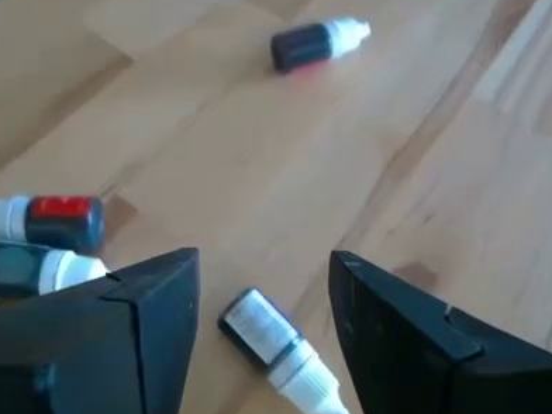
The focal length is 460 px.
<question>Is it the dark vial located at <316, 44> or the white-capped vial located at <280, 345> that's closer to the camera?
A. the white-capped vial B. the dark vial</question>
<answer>A</answer>
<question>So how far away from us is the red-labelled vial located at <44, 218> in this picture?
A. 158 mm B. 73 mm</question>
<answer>A</answer>
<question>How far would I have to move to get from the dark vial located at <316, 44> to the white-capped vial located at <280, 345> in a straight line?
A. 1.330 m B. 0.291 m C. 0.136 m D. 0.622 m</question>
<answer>C</answer>
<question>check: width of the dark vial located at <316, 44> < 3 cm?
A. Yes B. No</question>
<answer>A</answer>
